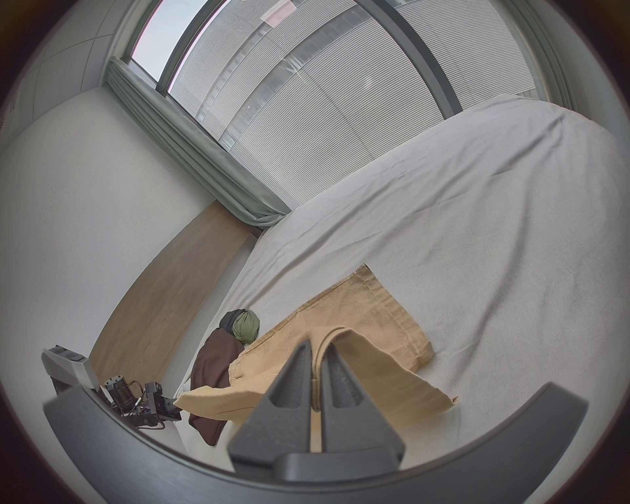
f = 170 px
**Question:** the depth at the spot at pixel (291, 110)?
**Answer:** 87.5 cm or so.

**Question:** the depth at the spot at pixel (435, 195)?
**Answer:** 35.4 cm or so.

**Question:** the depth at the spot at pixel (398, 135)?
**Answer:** 83.8 cm or so.

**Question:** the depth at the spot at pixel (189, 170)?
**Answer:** 104.1 cm or so.

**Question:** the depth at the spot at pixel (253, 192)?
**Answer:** 116.7 cm or so.

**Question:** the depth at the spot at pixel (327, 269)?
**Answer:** 46.5 cm or so.

